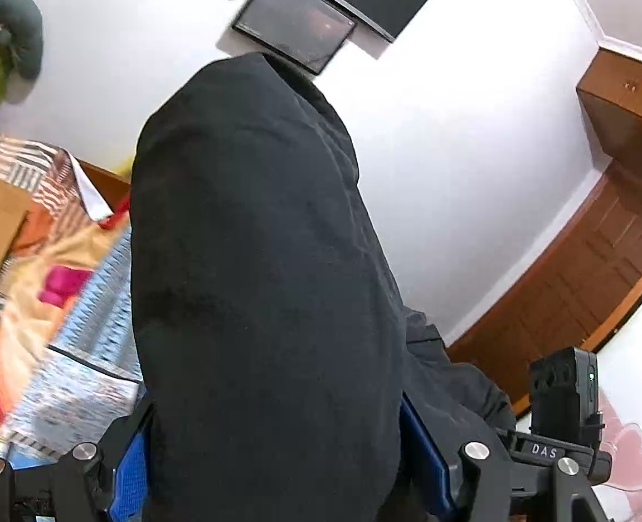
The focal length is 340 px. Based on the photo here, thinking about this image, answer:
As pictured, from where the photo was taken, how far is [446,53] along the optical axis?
4.214ft

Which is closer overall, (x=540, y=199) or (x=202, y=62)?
(x=202, y=62)

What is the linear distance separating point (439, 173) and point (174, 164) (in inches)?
68.32

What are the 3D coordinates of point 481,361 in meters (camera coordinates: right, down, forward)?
(1.139, 0.669, 2.137)

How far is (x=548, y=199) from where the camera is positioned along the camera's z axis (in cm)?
192.6

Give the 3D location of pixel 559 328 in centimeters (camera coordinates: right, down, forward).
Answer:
(150.1, 36.9, 171.9)

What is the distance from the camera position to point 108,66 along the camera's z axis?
101.6 cm

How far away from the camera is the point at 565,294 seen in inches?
69.91

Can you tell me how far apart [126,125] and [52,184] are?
2.192ft

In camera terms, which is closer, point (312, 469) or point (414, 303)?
point (312, 469)

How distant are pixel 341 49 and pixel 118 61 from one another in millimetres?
898

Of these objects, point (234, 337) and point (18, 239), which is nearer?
point (234, 337)

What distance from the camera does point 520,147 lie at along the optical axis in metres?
1.65

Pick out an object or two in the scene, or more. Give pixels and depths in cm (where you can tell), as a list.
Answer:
- wooden door [587, 280]
- thick black jacket [258, 291]: 9.2 cm

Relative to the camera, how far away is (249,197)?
0.10m

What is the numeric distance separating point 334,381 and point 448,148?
5.695ft

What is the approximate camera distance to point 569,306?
171.4 centimetres

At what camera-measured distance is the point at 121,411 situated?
296 mm
